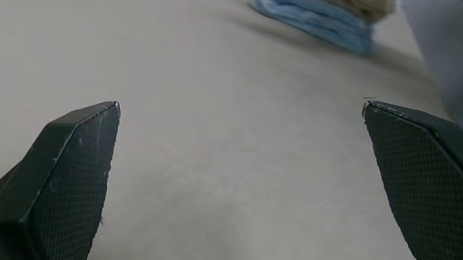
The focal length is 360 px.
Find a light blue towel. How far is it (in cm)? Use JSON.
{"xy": [321, 19], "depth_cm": 43.2}
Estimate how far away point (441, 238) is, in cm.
6.9
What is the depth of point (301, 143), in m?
0.251
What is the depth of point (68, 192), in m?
0.069
